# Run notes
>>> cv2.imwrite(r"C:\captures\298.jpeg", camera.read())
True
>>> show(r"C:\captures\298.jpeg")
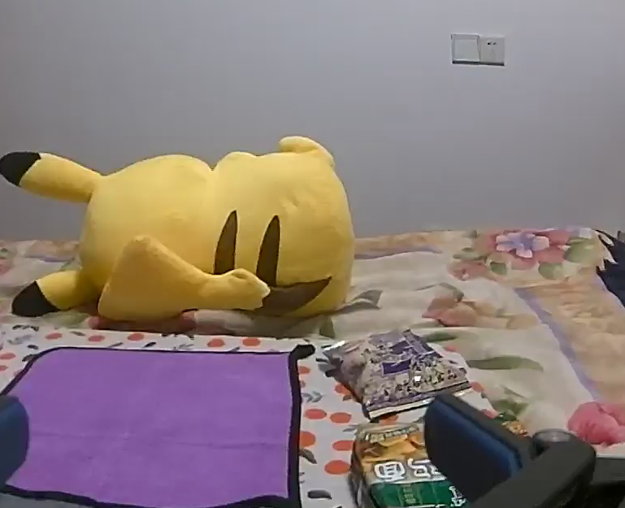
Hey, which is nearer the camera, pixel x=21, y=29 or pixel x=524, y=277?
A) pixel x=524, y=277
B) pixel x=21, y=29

A

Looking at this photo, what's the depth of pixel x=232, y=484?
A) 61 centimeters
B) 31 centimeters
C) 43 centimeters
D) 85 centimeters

C

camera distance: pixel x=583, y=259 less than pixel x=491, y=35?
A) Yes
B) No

A

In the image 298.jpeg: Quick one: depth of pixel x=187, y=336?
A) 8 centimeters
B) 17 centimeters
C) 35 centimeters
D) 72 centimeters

D

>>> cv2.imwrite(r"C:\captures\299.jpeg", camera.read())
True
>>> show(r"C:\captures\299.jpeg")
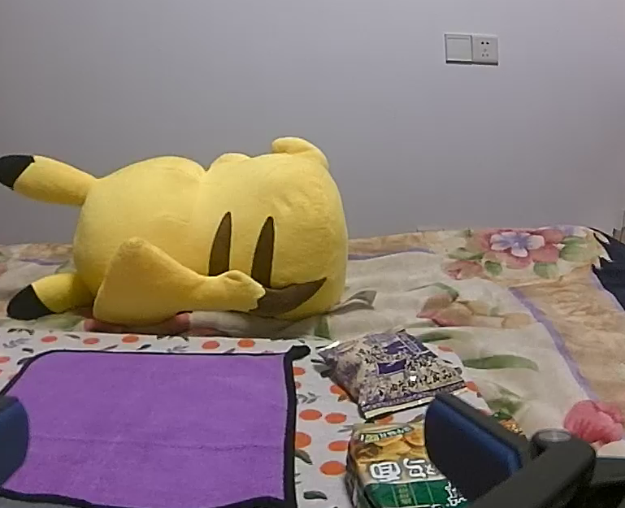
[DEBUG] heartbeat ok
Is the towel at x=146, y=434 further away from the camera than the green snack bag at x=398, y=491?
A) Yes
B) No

A

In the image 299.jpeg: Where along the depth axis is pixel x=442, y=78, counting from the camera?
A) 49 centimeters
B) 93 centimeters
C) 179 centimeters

C

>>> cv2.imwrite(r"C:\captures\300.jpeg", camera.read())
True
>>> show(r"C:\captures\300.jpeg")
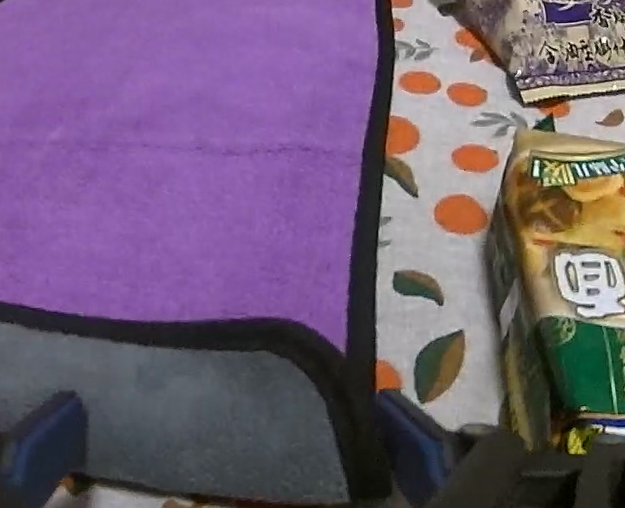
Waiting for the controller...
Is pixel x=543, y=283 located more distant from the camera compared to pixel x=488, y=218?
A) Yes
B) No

B

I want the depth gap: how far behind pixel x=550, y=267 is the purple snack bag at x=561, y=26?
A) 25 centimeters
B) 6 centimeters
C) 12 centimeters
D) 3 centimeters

C

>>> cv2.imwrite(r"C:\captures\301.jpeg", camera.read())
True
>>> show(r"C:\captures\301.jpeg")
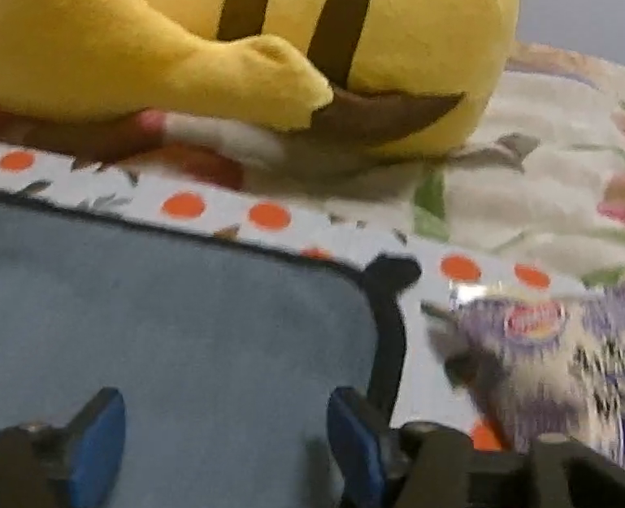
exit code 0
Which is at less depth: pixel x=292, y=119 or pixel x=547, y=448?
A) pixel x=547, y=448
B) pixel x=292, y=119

A

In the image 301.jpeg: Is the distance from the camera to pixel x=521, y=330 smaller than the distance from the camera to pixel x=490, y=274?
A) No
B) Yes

B

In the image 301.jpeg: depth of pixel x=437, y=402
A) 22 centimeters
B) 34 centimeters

A

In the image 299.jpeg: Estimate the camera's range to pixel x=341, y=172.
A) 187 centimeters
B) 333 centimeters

A

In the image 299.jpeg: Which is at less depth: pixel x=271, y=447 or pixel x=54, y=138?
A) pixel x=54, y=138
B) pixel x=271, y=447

B

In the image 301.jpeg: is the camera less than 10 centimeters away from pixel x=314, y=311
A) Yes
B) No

B

